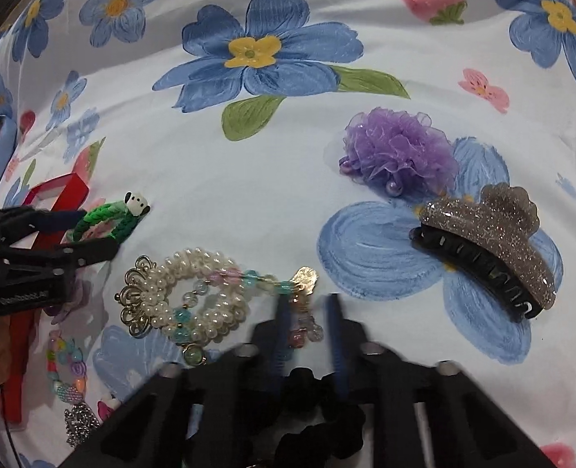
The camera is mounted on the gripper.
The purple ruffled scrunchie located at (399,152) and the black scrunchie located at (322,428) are 14.9 centimetres apart.
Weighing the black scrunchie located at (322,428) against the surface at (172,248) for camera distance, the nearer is the black scrunchie located at (322,428).
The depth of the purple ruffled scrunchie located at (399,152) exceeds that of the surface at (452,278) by 2.6 centimetres.
